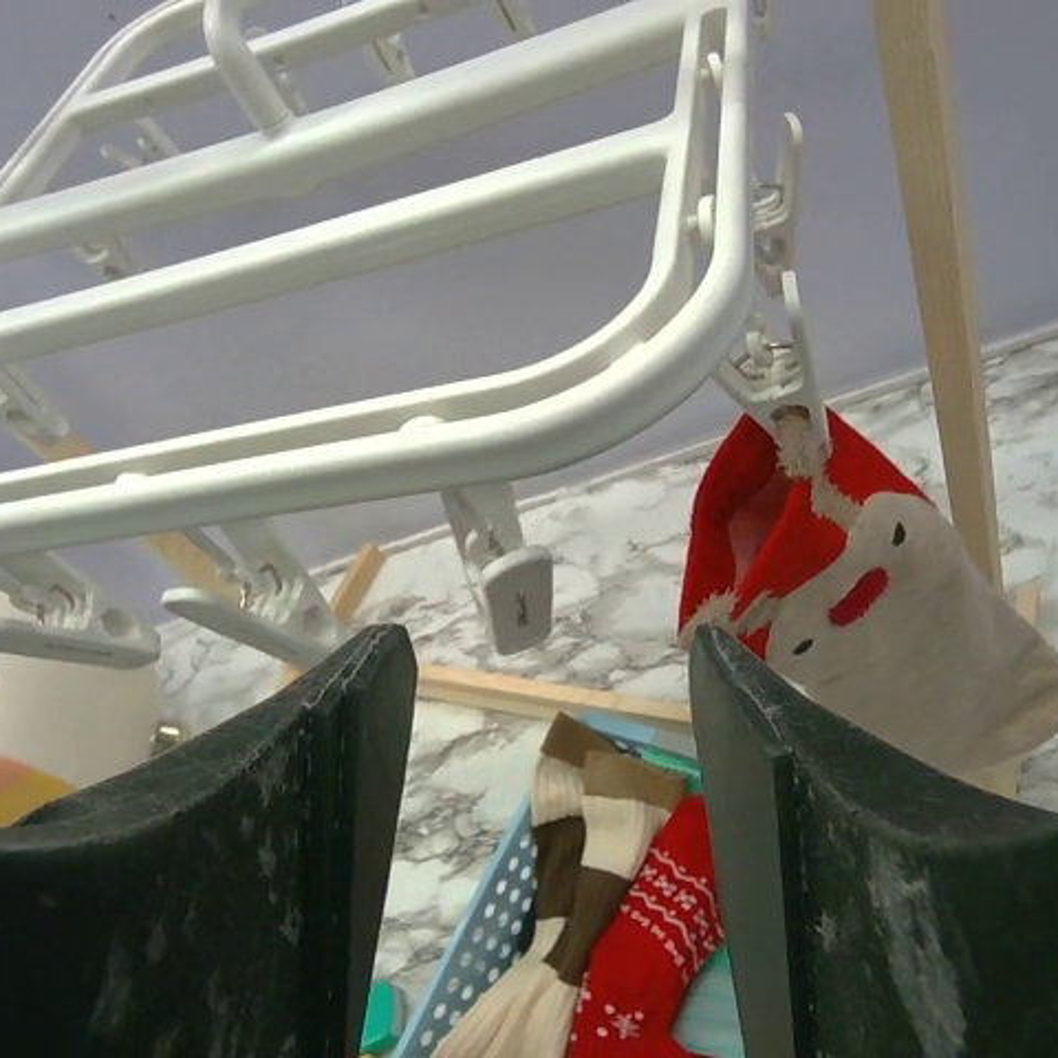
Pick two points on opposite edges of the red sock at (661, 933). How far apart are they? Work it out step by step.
Actual span ≈ 5.8 cm
Edge pixels: (613, 920), (714, 949)
Span in the image = sqrt((714 - 613)^2 + (949 - 920)^2) = 105 px
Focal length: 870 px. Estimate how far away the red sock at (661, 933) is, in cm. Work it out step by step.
Distance = focal length * actual span / span in the image = 870 * 5.8 / 105 = 48.1 cm
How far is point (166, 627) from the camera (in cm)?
96.7
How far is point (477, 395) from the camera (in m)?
0.161
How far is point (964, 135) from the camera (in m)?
0.606
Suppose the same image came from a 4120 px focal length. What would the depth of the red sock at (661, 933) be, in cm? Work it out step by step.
Distance = focal length * actual span / span in the image = 4120 * 5.8 / 105 = 227.6 cm
